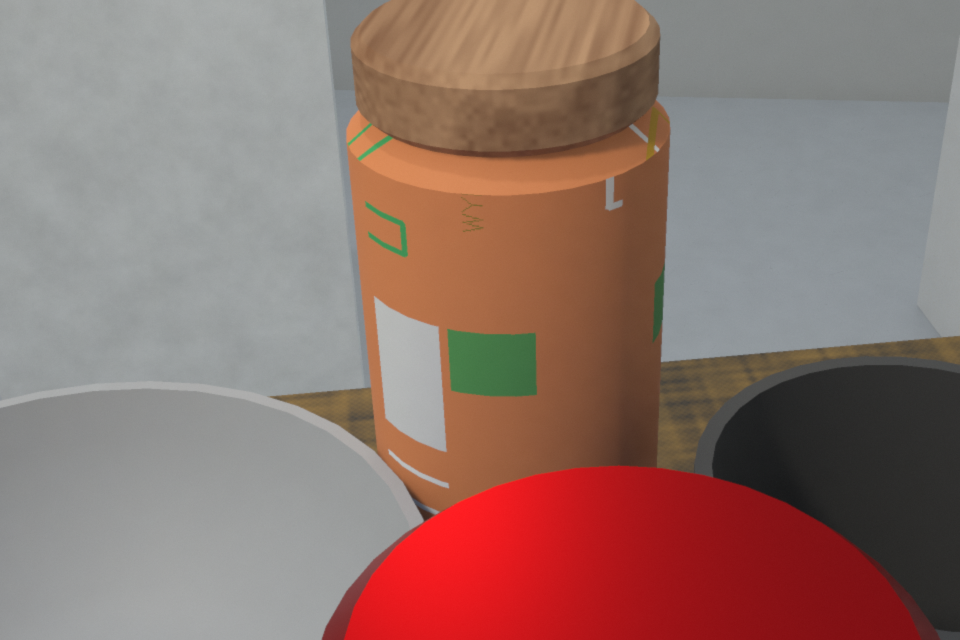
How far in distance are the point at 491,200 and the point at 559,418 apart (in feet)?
0.158

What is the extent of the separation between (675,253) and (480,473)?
6.992 feet

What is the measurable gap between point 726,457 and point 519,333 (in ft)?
0.148

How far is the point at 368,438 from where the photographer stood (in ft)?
1.219

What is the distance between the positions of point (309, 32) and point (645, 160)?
3.814ft

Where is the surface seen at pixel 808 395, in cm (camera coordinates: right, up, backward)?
(6.3, -1.5, -25.1)

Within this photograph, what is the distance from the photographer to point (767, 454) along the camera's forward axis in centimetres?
25.3

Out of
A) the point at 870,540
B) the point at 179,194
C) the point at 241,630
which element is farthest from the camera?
the point at 179,194

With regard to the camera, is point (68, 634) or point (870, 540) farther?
point (68, 634)

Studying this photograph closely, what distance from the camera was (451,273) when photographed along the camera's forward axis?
23.1cm

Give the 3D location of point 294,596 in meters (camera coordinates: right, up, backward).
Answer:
(-0.041, -0.062, -0.290)

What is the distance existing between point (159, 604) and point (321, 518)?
4.7cm

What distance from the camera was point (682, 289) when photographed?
7.350 feet

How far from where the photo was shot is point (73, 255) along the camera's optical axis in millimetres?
1448

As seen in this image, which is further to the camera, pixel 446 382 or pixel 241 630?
pixel 241 630

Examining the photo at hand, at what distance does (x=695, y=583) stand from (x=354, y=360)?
141.0 cm

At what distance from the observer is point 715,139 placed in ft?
9.079

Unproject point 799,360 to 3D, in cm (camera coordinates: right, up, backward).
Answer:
(9.7, -1.2, -39.7)

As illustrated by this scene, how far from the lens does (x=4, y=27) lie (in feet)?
4.296

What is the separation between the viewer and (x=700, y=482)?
0.567ft

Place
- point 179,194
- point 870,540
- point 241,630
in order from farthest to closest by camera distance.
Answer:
point 179,194 → point 241,630 → point 870,540

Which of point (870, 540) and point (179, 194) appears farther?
point (179, 194)

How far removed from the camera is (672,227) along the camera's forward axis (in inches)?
95.88
